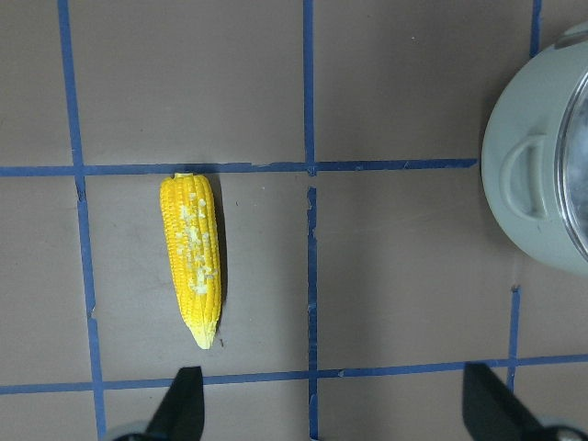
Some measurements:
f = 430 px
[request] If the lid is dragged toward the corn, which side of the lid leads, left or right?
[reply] left
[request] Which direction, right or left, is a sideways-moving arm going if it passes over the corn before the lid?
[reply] right
